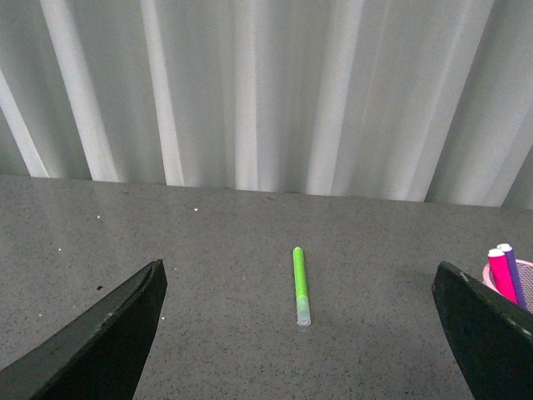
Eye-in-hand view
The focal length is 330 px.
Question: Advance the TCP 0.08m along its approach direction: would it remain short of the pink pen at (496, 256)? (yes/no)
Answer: Yes.

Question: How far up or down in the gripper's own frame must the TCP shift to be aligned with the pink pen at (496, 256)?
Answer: Down 0.143m.

